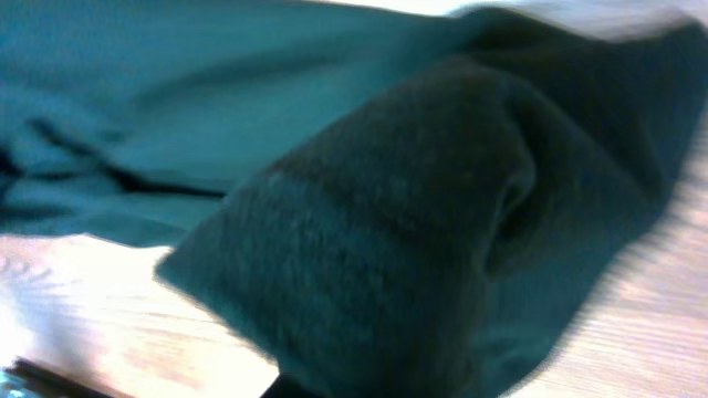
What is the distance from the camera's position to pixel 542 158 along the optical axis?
11.9 centimetres

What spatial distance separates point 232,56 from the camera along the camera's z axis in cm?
18.0

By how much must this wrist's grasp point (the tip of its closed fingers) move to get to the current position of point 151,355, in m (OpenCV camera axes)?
(-0.205, 0.128, 0.271)

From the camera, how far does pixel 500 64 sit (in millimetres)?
136

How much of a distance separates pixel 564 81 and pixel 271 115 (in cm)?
13.3

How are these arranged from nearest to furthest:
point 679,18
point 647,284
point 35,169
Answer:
point 679,18 < point 647,284 < point 35,169

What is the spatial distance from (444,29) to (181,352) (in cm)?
35.3

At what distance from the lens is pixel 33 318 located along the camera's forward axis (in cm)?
43.0

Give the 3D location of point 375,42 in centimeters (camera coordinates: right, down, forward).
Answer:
(1.1, -6.9, 15.8)

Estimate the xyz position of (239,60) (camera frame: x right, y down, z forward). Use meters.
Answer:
(-0.056, -0.069, 0.180)

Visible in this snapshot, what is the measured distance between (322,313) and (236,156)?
15.5 centimetres

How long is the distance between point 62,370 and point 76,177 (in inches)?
15.00

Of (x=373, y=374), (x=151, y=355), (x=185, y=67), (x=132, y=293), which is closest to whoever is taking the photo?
(x=373, y=374)

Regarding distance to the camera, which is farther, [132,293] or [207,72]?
[132,293]

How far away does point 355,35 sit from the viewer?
6.27 inches

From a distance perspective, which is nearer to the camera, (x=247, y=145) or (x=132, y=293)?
(x=247, y=145)

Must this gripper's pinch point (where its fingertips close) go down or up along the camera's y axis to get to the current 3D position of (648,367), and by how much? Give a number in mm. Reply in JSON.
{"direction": "down", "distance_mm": 52}

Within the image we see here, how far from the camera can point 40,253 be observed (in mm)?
351

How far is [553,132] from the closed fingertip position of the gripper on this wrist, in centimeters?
9.2

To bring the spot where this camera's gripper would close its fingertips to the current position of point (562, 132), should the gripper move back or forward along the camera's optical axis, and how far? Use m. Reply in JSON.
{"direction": "forward", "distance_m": 0.026}

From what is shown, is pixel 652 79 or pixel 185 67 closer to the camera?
pixel 652 79

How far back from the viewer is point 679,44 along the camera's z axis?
12.4 cm

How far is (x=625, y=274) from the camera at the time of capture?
164 mm

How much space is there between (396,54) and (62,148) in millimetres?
239

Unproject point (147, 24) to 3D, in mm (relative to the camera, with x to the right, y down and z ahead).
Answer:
(-106, -90, 186)

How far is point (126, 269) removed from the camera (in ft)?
1.013

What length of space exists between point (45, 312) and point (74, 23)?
1.205ft
